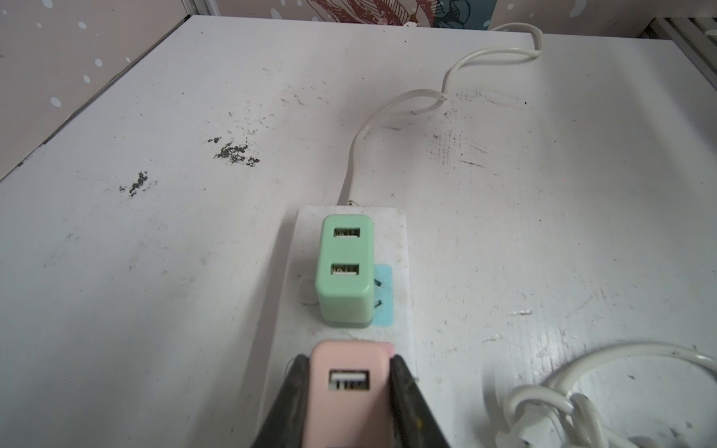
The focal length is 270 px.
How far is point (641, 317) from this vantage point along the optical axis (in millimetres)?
185

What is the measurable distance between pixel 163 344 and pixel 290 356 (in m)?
0.098

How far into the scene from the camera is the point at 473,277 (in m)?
0.200

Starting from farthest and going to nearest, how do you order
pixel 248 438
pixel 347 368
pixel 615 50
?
pixel 615 50, pixel 248 438, pixel 347 368

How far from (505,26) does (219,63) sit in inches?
16.78

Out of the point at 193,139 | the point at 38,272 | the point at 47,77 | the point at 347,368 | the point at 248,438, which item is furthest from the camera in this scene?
the point at 47,77

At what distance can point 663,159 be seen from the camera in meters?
0.254

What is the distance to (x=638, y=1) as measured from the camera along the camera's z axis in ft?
1.248

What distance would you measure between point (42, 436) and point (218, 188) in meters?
0.179

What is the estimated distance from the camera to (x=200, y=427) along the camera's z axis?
15.6cm

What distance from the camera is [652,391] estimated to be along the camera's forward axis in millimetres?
165

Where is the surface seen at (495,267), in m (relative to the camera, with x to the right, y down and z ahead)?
(0.099, 0.029, 0.204)

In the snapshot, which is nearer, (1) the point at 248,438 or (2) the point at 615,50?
(1) the point at 248,438

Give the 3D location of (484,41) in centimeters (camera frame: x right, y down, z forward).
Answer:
(17.2, -23.3, 36.9)

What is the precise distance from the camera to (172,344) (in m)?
0.179

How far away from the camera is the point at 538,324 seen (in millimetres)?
183

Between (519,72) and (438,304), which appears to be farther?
(519,72)

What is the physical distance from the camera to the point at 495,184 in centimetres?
24.3

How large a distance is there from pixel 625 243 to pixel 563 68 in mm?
229

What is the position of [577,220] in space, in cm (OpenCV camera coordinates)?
(17.3, -0.3, 22.3)

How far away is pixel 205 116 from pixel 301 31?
0.206m

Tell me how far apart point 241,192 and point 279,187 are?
0.034m

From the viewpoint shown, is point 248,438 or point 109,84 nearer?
point 248,438
